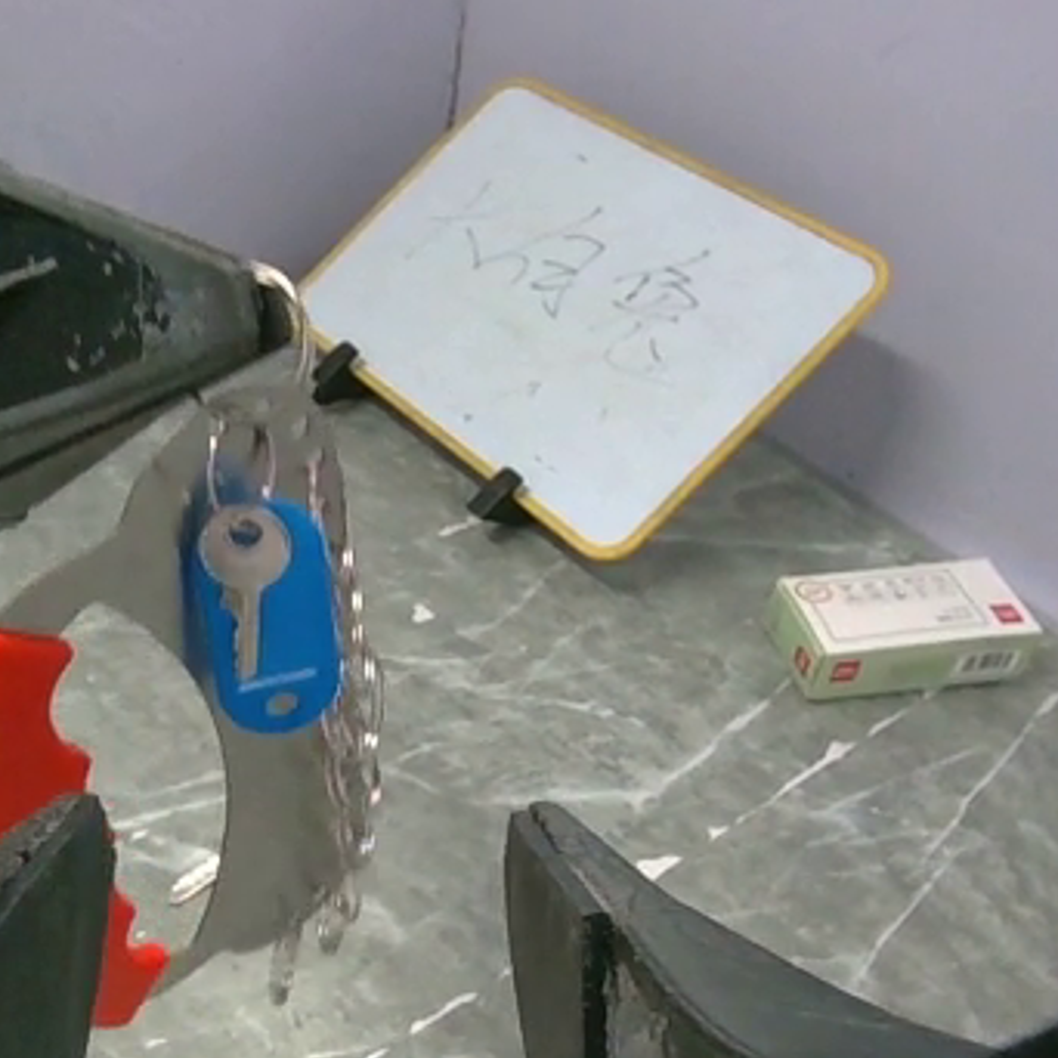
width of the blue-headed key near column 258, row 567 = 23 mm
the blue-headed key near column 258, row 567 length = 39 mm
